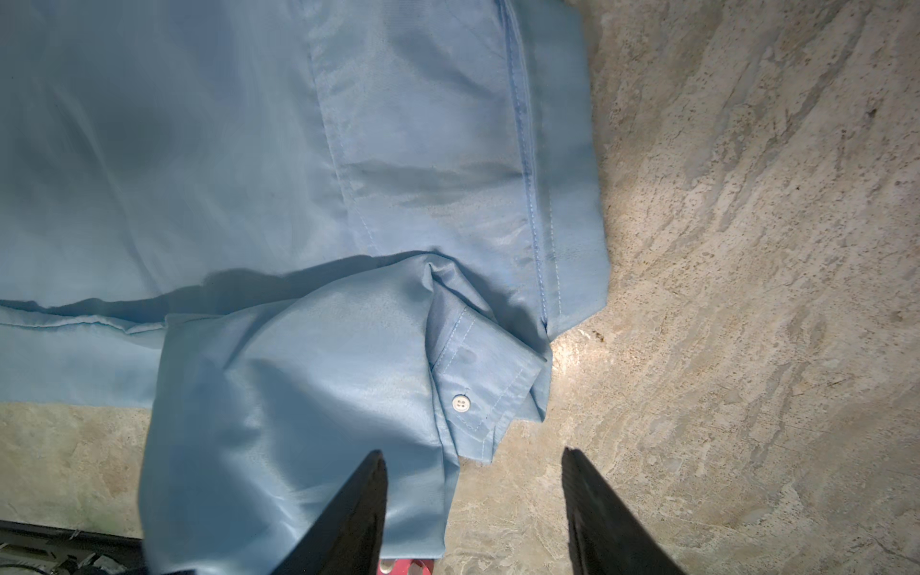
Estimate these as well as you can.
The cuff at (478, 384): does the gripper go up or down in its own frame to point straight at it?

down

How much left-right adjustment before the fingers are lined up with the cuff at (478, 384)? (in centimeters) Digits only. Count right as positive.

0.6

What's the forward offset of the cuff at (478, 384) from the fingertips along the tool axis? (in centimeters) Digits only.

8.5

